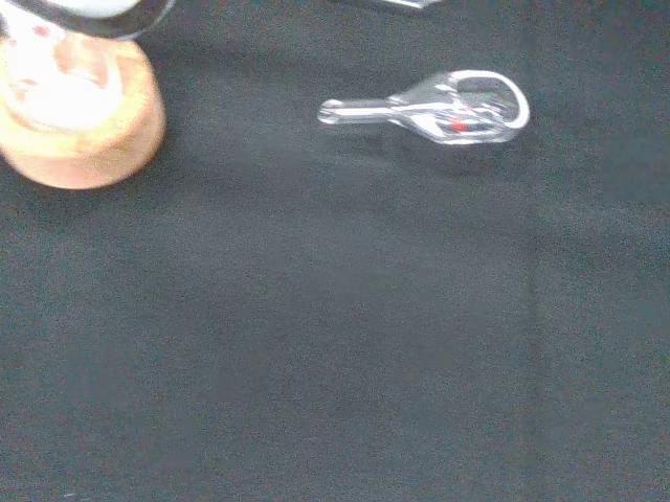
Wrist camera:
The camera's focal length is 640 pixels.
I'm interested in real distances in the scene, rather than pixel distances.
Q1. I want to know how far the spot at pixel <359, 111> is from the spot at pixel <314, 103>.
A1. ~2.5 centimeters.

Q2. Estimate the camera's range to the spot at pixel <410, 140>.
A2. ~34.2 centimeters.

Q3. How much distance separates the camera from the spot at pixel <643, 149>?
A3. ~35.8 centimeters.

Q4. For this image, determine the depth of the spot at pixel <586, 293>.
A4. ~32.0 centimeters.

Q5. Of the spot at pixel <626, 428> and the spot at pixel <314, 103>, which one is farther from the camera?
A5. The spot at pixel <314, 103>.

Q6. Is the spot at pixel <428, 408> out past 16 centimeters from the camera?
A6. Yes.

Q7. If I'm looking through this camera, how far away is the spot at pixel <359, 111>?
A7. ~34.0 centimeters.

